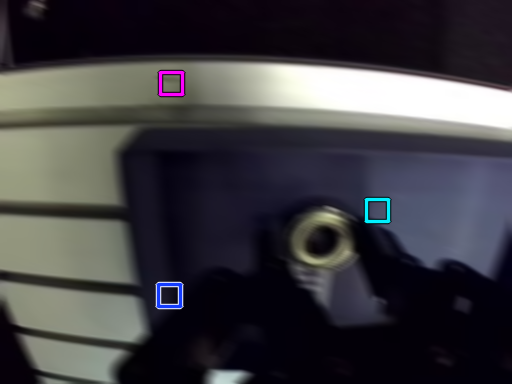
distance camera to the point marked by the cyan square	18 cm
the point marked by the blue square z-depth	17 cm
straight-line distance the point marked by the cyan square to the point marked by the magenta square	11 cm
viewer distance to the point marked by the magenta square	16 cm
